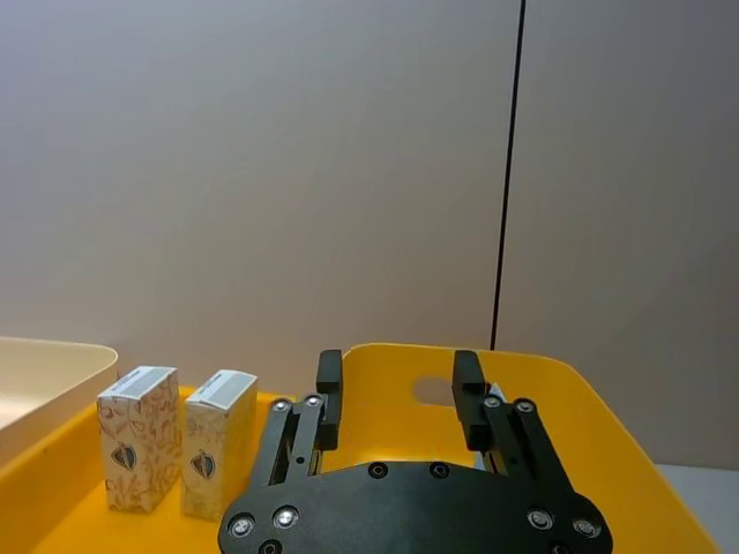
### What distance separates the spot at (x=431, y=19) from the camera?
Roughly 40.5 centimetres.

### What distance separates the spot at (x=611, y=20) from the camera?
Roughly 39.0 centimetres.

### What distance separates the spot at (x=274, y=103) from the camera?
Roughly 43.3 centimetres.

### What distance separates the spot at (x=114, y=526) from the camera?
Roughly 34.3 centimetres.

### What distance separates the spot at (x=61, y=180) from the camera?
Roughly 47.2 centimetres.

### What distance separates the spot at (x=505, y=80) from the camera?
Roughly 40.9 centimetres.

